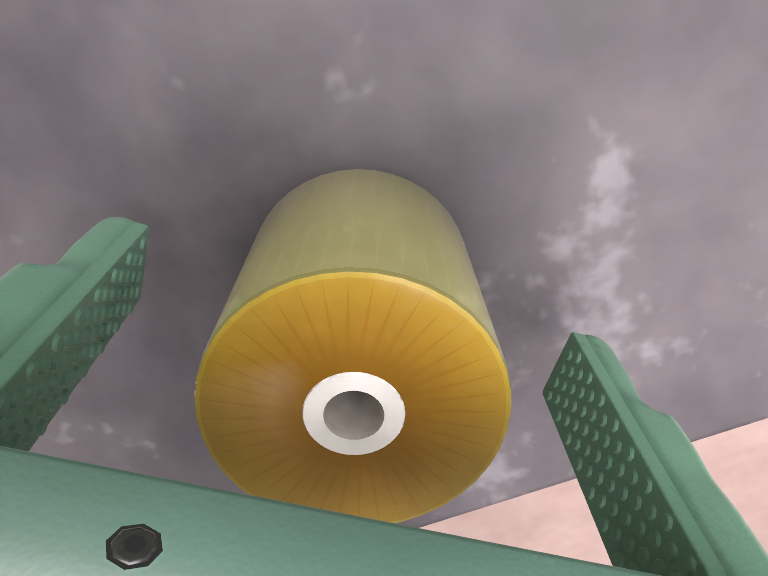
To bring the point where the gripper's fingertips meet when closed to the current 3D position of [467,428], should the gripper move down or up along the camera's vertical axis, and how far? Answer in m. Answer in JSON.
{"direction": "down", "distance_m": 0.020}

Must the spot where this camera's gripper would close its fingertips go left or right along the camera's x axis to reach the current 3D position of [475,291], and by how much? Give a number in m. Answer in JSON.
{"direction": "right", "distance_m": 0.024}

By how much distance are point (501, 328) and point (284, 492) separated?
0.278 feet

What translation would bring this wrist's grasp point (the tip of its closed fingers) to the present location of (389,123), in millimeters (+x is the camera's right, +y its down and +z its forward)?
(7, -48, 2)

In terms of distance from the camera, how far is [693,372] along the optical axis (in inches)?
7.49

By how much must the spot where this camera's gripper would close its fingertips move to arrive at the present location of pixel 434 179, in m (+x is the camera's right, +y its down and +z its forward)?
(0.019, -0.035, 0.009)

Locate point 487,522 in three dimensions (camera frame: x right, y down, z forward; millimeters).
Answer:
(81, 183, 481)

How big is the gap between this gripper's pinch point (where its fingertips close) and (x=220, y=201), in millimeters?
49

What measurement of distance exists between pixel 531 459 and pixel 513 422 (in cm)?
1.7

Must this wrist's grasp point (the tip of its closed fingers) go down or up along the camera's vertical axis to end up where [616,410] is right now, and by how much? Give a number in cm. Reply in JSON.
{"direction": "down", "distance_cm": 1.9}

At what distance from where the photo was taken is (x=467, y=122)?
0.155 m

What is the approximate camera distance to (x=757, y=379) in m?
0.192

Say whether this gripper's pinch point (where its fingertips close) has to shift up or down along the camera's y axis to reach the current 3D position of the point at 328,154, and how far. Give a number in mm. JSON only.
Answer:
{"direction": "up", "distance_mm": 41}

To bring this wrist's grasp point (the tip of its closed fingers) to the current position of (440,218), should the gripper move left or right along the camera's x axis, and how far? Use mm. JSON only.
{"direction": "right", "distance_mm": 19}

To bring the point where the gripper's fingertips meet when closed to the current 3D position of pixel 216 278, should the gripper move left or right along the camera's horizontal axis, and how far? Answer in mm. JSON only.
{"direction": "left", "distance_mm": 41}

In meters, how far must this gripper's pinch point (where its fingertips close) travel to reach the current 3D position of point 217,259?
0.047

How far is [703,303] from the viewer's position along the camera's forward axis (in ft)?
0.589

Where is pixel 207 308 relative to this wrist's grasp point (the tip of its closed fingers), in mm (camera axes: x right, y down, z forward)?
(-45, -1, 25)

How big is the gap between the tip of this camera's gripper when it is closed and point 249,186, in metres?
0.045

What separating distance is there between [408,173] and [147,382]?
10.2 centimetres
